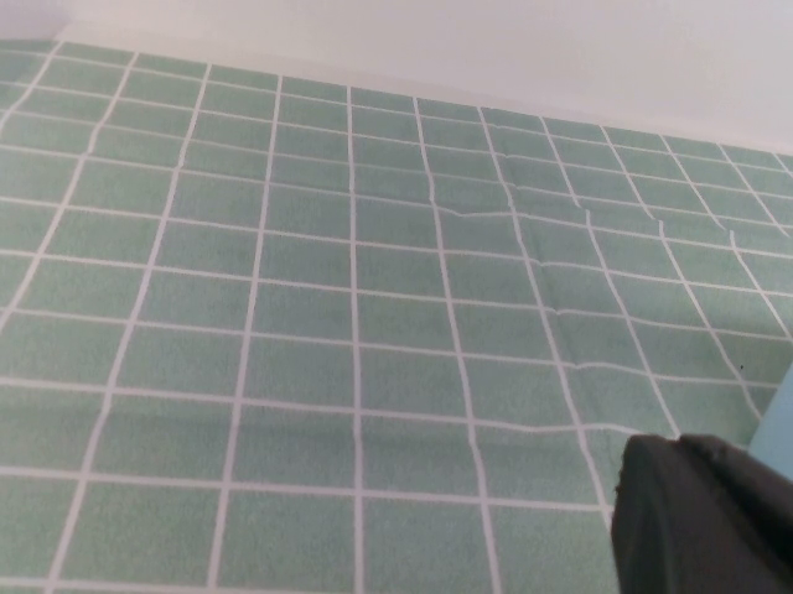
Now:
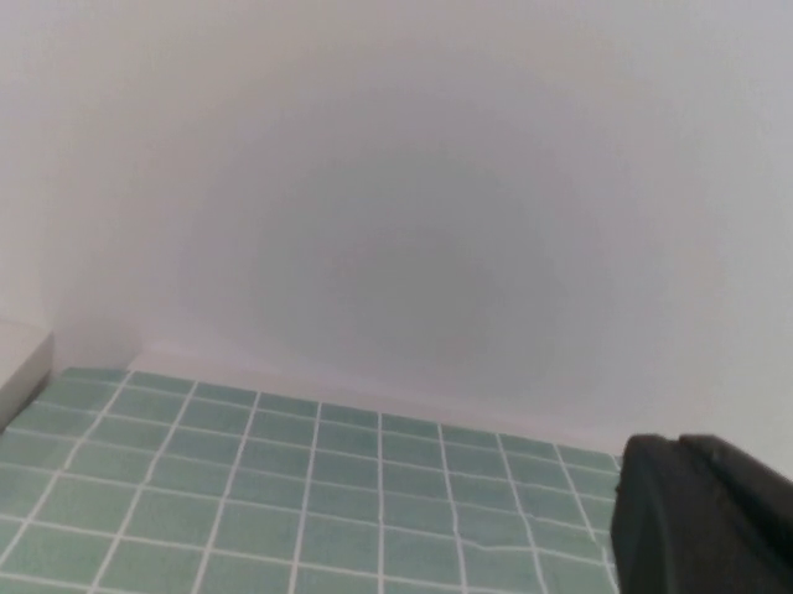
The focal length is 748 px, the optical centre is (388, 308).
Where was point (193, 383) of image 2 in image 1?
[133, 54]
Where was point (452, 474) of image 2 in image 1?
[429, 147]
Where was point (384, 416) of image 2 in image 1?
[354, 90]
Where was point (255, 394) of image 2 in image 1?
[205, 66]
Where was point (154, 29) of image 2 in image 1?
out of view
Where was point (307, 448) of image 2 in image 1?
[269, 122]
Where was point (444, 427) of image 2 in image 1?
[420, 101]
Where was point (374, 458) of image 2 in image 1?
[344, 132]
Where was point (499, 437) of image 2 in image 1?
[481, 110]
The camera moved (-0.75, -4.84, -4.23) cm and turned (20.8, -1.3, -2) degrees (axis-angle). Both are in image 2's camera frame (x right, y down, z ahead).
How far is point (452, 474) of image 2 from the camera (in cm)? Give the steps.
Same point in image 1: (429, 147)
Lens distortion: small
Corrected for the turn = (429, 147) rotated by (-20.8, 1.3, 2) degrees = (446, 424)
Parallax in y = 424 - 474 = -50 px
Pixels from centre = 424 - 308 = 116 px
Depth = (focal length × move down - pixels from centre × move ahead) / parallax = (748 × (-4.84) - 116 × (-4.23)) / (-50) = (-3620.32 - (-490.68)) / (-50) = -3129.64 / (-50) = 62.6 cm
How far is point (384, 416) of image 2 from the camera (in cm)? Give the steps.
Same point in image 1: (354, 90)
Lens distortion: small
Corrected for the turn = (354, 90) rotated by (-20.8, 1.3, 2) degrees = (375, 367)
Parallax in y = 367 - 416 = -49 px
Pixels from centre = 367 - 308 = 59 px
Depth = (focal length × move down - pixels from centre × move ahead) / parallax = (748 × (-4.84) - 59 × (-4.23)) / (-49) = (-3620.32 - (-249.57)) / (-49) = -3370.75 / (-49) = 68.8 cm
